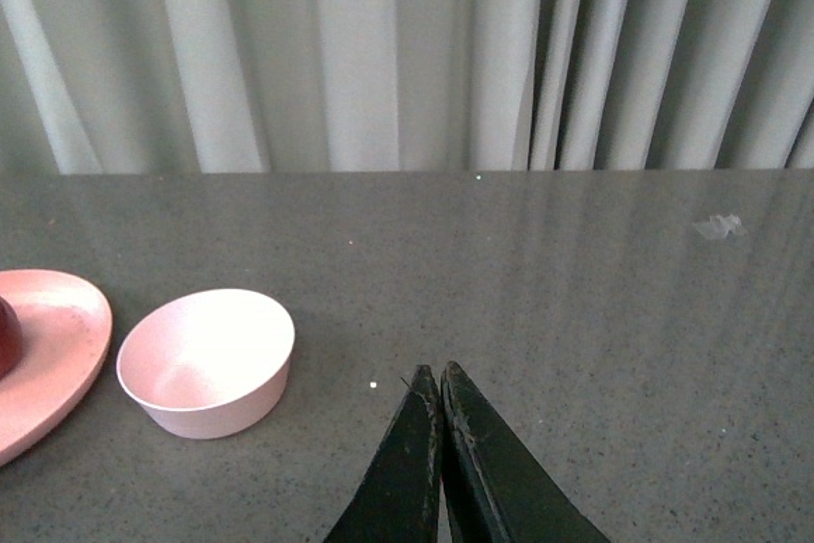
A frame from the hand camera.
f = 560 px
Input: Looking at the bowl, how wide is it (m)? Return JSON.
Output: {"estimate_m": 0.121}
